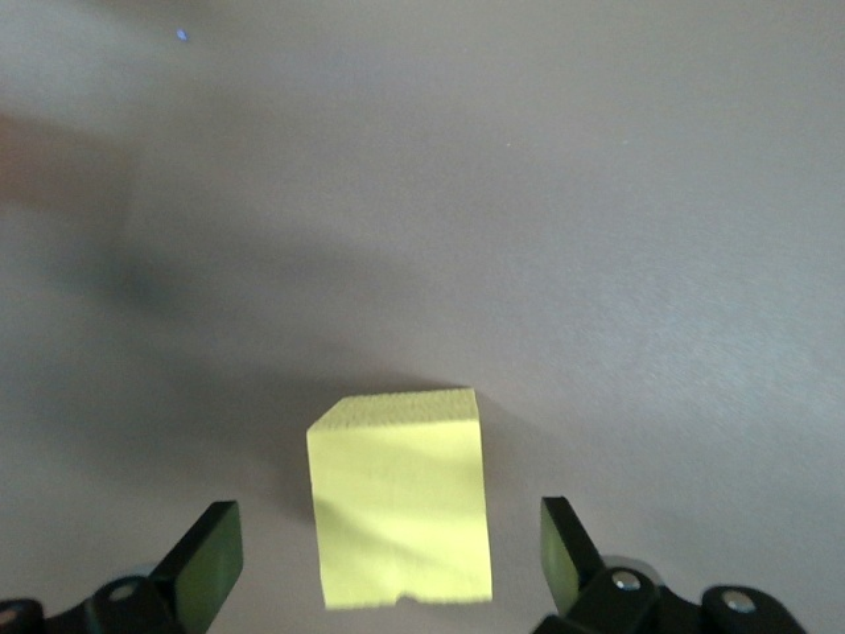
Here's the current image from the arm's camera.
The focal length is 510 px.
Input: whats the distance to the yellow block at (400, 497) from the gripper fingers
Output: 0.9 cm
